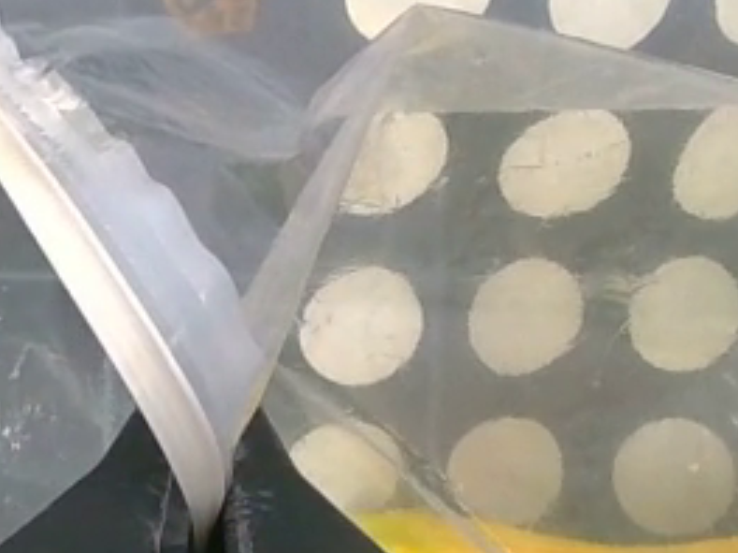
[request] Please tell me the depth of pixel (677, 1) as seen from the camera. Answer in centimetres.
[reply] 29.2 centimetres.
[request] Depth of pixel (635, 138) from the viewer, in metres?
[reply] 0.292 metres.
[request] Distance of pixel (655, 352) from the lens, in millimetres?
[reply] 288 millimetres.
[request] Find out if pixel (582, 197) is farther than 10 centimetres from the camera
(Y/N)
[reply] Y.
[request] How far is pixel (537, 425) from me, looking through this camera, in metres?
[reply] 0.290 metres.
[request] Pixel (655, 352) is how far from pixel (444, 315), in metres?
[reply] 0.053 metres.
